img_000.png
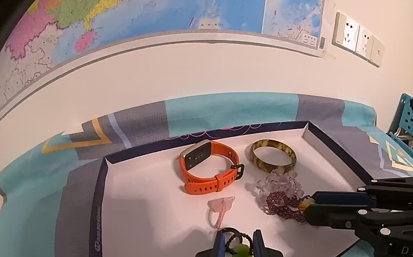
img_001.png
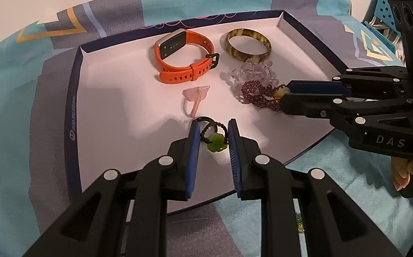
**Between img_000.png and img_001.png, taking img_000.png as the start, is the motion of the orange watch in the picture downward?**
no

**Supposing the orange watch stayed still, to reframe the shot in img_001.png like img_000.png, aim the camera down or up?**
up

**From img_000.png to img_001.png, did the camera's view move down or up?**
down

